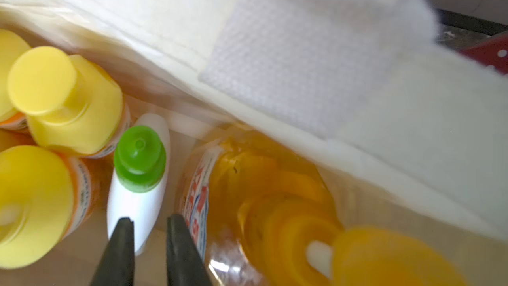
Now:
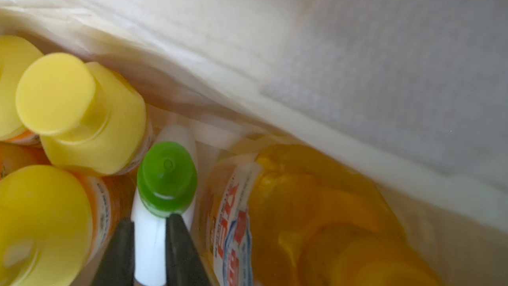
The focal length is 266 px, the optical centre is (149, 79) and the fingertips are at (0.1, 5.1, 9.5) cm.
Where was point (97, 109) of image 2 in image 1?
[78, 94]
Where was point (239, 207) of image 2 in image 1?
[203, 183]
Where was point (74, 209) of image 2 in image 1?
[56, 183]
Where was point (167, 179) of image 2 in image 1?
[138, 156]
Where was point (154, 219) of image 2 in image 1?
[127, 192]
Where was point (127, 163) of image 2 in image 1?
[105, 144]
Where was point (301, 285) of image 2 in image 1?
[246, 242]
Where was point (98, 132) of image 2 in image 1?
[79, 115]
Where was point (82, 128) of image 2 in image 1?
[65, 110]
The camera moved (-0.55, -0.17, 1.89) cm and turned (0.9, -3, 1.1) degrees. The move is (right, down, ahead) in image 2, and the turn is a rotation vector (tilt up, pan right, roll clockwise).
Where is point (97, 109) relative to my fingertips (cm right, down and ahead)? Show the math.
Match in image 1: (78, 94)
Lens distortion: small, but non-square pixels can throw off triangulation
Depth ≈ 9.6 cm
Right of the camera = (x - centre x) · depth / focal length = (97 - 149) · 9.6 / 266 = -1.9 cm
Down from the camera = (y - centre y) · depth / focal length = (109 - 79) · 9.6 / 266 = 1.1 cm
Offset = (right, down, depth) - fingertips = (-1.9, 1.1, 9.6) - (0.1, 5.1, 9.5) = (-2.0, -4.0, 0.1) cm
If I closed now, would that point be between the fingertips? no
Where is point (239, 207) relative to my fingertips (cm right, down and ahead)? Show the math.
Match in image 1: (203, 183)
Lens distortion: small
Without the rotation = (203, 183) rotated by (-0.9, 3, -1.1) degrees = (220, 188)
Parallax in x = 220 - 239 = -19 px
Pixels from centre = 220 - 149 = 71 px
Depth = (focal length · move right - pixels from centre · move ahead) / parallax = (266 · (-0.55) - 71 · 1.89) / (-19) = (-146.3 - 134.19) / (-19) = -280.49 / (-19) = 14.8 cm
Right of the camera ≈ 5.0 cm
Down from the camera ≈ 6.6 cm
Offset = (right, down, depth) - fingertips = (5.0, 6.6, 14.8) - (0.1, 5.1, 9.5) = (4.9, 1.5, 5.3) cm
If I closed now, would that point be between the fingertips? no
